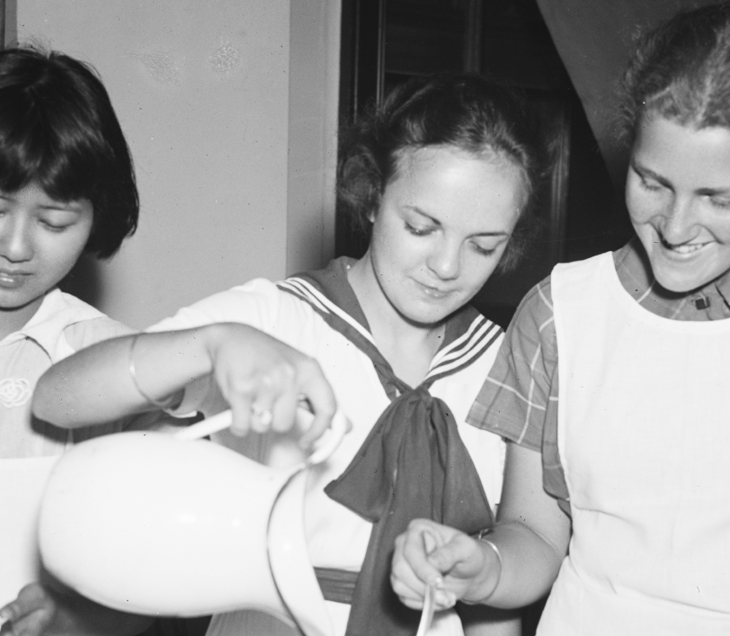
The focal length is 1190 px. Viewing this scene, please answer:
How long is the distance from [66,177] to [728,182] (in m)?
0.65

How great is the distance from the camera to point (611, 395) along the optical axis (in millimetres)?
1204

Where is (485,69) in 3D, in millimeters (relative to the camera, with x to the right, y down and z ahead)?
(231, -476, 2316)

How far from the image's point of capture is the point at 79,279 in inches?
76.3

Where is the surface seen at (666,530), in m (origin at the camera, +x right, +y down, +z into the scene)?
(0.30, 0.21, 1.17)

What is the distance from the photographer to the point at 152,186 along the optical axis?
196 cm

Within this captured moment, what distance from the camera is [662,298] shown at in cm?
122

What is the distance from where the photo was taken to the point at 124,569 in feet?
3.00

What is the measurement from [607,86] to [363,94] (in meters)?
0.43

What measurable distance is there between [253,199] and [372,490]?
890 mm

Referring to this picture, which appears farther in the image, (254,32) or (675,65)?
(254,32)

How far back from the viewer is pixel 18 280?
1.24 meters

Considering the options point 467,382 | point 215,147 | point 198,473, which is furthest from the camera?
point 215,147

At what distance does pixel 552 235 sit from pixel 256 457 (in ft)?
4.08

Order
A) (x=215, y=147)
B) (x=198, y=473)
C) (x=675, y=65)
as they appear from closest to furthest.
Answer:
(x=198, y=473), (x=675, y=65), (x=215, y=147)

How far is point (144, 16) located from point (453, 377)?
91cm

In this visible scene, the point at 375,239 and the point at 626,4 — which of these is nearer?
the point at 375,239

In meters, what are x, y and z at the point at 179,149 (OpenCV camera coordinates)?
(-0.30, -0.27, 1.98)

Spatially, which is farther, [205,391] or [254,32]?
[254,32]

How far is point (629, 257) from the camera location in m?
1.25

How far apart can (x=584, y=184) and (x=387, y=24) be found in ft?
1.70

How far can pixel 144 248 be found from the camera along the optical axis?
1.96 meters

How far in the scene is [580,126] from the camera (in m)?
2.40
